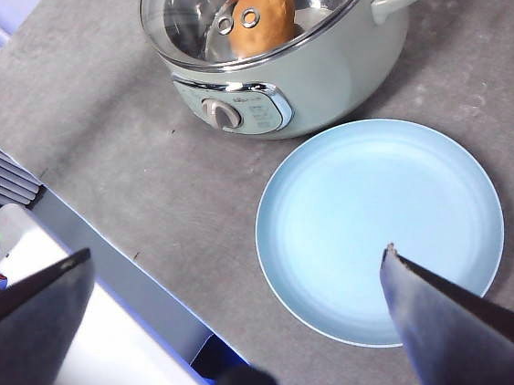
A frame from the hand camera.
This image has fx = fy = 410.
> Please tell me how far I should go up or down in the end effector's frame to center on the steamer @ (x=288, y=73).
1.3 inches up.
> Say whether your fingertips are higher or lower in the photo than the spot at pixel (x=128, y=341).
Higher.
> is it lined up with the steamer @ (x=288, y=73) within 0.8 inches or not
No.
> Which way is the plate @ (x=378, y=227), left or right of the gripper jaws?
Right.
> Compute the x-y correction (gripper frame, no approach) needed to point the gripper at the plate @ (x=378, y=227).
4.9 inches right and 3.9 inches down.
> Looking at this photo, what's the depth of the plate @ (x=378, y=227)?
14.4 inches.
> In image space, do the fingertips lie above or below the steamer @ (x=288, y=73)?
Below.
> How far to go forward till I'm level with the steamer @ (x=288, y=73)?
9.1 inches.
